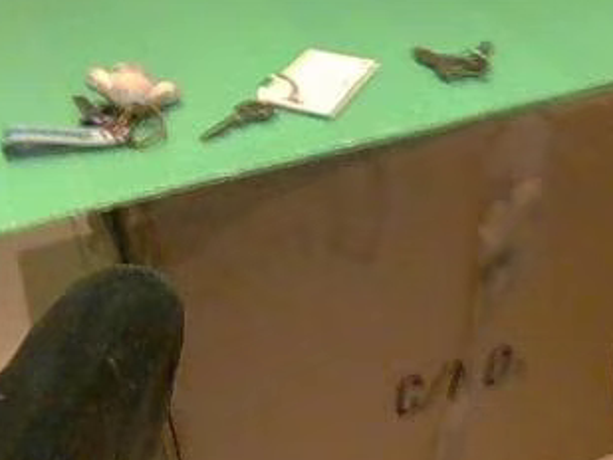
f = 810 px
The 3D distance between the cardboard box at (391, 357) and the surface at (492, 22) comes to 0.26 metres.
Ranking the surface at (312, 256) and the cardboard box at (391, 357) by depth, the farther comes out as the cardboard box at (391, 357).
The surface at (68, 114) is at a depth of 0.53 metres.
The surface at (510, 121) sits 0.53 metres from the camera.
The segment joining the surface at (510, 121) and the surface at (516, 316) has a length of 0.20 metres.
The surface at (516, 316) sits 0.66 metres from the camera.
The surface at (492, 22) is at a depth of 0.61 metres.
